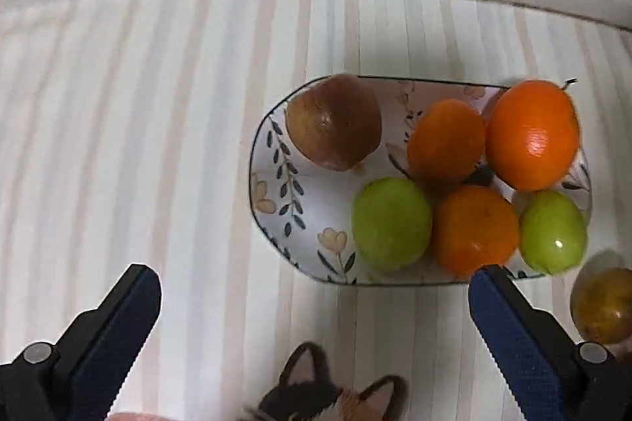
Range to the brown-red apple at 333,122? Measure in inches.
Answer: Maybe 10.0 in.
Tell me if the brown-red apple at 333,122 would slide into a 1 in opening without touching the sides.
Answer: No.
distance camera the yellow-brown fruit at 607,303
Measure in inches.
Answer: That's 8.9 in.
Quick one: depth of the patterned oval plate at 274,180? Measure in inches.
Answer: It's about 11.5 in away.
